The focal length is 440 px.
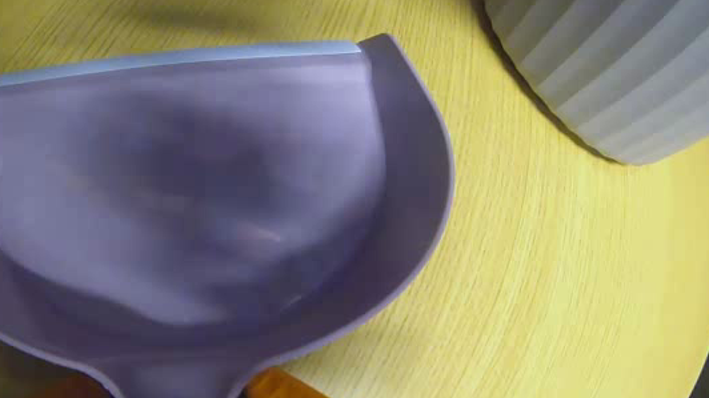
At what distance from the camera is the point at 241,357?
0.367 feet

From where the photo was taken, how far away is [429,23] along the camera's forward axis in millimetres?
227

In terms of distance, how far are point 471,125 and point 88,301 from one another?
0.626ft

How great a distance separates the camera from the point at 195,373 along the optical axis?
103mm

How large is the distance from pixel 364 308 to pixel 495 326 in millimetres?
90

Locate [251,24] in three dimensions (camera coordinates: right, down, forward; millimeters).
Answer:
(-46, -100, 195)

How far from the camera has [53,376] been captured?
0.123 metres

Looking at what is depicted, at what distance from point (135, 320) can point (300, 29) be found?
171 mm

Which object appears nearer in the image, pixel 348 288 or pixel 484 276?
pixel 348 288

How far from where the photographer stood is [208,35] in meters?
0.187

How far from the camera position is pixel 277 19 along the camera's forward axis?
200mm

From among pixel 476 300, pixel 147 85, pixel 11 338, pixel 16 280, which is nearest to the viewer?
pixel 11 338

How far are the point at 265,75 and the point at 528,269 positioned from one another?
0.156 metres

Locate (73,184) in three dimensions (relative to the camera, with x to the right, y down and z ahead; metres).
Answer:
(-0.100, -0.005, 0.129)

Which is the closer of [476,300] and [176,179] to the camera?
[176,179]

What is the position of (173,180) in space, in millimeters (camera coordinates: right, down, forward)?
(-64, -7, 141)

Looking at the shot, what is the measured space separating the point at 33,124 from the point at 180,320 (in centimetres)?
10.3

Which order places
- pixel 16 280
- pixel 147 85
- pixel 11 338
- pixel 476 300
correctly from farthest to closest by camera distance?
1. pixel 476 300
2. pixel 147 85
3. pixel 16 280
4. pixel 11 338

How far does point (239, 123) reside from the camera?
15.1 cm

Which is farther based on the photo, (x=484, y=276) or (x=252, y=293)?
(x=484, y=276)

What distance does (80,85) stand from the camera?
13.3 cm

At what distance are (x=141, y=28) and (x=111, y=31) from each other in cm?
1.6

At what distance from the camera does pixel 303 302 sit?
0.473 ft
